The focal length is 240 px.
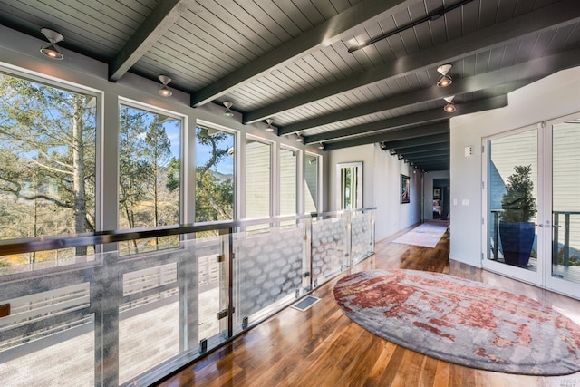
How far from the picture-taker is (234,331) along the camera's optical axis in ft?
7.59

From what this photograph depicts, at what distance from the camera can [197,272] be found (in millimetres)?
2039

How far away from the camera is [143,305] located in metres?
1.71

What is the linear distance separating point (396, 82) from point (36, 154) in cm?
445

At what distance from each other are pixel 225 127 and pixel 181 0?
2869 mm

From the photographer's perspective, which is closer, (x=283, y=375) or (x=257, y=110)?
(x=283, y=375)

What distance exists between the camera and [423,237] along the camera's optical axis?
762cm

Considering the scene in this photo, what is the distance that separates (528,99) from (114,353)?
574 cm

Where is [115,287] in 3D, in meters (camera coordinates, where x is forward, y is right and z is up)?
(1.57, -1.12, -0.60)

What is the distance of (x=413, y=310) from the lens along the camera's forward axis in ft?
9.05

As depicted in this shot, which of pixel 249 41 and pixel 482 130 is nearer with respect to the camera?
pixel 249 41

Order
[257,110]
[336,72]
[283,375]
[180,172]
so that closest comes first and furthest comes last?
1. [283,375]
2. [336,72]
3. [180,172]
4. [257,110]

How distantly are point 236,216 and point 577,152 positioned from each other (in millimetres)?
5138

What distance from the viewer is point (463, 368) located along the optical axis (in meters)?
1.88

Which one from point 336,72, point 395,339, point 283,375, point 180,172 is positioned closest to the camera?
point 283,375

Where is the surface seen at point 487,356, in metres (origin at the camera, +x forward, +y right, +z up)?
(1.99, 1.60, -1.33)

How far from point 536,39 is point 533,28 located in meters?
0.64

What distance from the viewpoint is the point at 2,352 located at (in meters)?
1.20

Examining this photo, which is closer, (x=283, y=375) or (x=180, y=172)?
(x=283, y=375)

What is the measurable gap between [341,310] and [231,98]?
358cm

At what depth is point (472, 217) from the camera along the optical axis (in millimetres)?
4695

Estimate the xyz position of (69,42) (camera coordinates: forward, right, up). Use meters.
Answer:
(2.56, -2.31, 1.58)

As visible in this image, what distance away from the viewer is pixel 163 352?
1.87 meters
